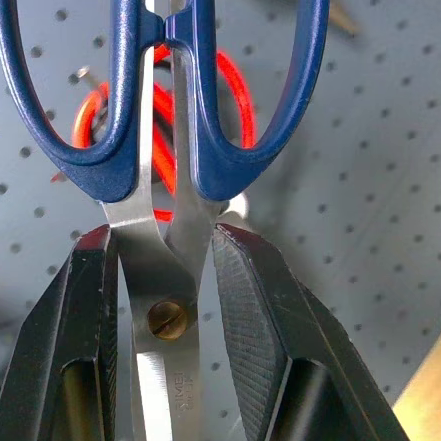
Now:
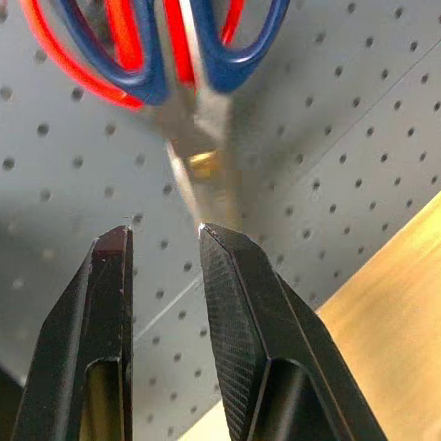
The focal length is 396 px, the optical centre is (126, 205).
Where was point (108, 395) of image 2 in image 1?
on the gripper
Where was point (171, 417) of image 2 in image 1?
out of view
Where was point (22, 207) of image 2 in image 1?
hidden
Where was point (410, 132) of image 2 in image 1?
out of view
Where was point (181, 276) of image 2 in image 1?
hidden
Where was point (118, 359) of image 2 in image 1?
on the gripper
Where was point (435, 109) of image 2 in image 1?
out of view
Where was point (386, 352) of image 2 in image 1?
out of view
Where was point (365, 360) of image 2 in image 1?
out of view
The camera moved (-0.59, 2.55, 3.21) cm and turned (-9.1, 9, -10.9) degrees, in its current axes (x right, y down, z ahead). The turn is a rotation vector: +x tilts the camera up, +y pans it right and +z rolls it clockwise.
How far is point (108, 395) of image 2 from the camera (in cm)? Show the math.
In image 1: it moves with the camera, so can't triangulate
Estimated depth ~ 6.2 cm
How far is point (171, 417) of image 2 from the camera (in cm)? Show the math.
In image 1: out of view, so can't triangulate
Estimated depth ~ 29.4 cm
